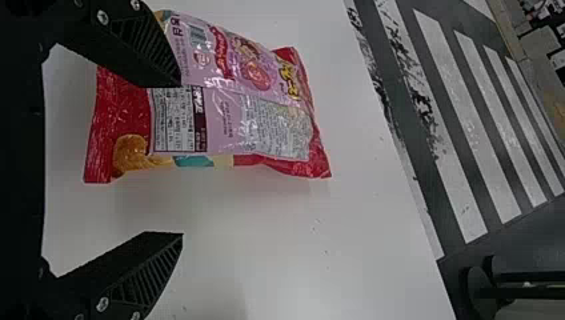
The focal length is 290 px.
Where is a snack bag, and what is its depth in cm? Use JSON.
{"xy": [232, 120], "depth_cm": 24.5}
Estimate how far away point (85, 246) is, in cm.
21.0
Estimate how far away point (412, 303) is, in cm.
38.6
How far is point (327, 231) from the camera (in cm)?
34.6
